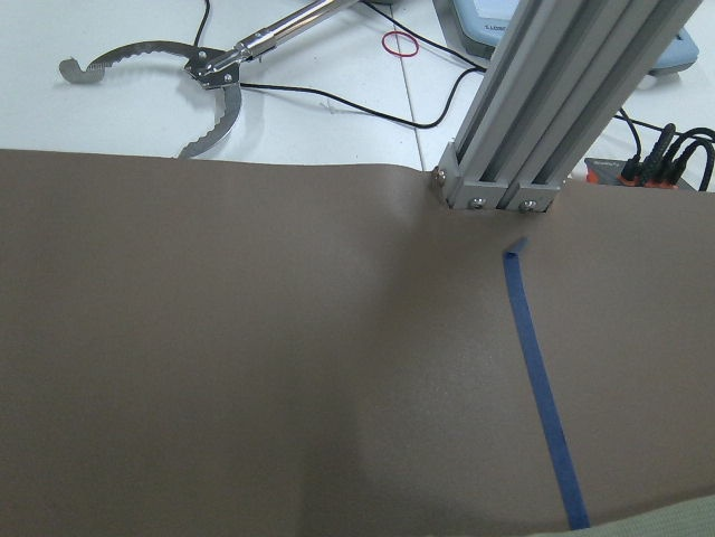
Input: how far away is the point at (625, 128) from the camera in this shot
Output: 55.7cm.
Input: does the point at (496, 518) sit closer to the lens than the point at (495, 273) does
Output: Yes.
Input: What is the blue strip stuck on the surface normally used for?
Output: Tape like this is normally used for marking or masking areas and holding things in place.
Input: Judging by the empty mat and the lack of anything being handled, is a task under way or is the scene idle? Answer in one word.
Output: Idle
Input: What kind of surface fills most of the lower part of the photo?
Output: A plain brown mat
